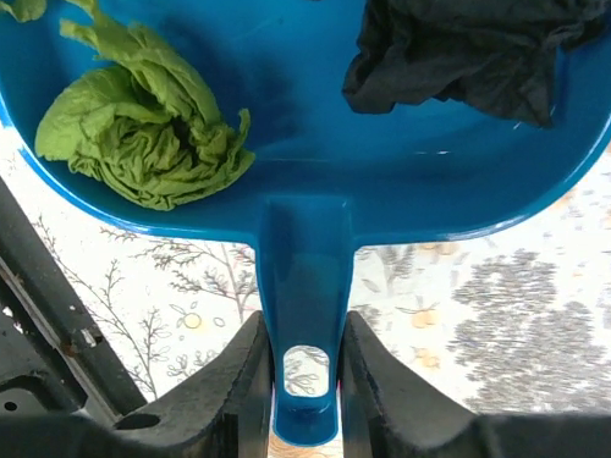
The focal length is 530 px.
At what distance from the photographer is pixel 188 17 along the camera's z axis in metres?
0.12

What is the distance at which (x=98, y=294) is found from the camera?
0.26m

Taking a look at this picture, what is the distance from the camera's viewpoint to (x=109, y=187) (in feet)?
0.36

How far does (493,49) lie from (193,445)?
80 mm

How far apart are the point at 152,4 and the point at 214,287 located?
172 mm

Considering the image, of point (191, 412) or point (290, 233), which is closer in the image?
point (191, 412)

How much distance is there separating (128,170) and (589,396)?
33.0 cm

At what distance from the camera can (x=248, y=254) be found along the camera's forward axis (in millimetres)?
265

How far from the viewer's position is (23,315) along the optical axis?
268 mm

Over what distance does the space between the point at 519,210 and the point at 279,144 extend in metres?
0.06

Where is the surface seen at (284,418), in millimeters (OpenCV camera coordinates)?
(-6, 49, 135)

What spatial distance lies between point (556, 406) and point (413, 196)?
275mm

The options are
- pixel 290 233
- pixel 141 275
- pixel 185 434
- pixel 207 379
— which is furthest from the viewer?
pixel 141 275

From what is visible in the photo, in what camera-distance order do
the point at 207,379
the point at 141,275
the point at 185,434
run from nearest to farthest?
the point at 185,434, the point at 207,379, the point at 141,275

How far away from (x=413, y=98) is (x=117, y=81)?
0.183 feet

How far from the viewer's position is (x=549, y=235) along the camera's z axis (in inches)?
11.02

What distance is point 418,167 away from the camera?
12.3cm

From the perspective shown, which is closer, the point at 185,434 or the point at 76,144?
the point at 185,434

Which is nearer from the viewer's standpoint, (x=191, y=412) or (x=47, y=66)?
(x=191, y=412)

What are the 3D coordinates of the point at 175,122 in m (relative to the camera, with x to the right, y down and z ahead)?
(-0.025, -0.021, 0.104)

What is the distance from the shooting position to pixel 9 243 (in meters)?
0.25

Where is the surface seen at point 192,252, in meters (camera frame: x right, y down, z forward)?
(-0.056, 0.012, 0.261)

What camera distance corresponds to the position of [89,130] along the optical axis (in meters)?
0.10
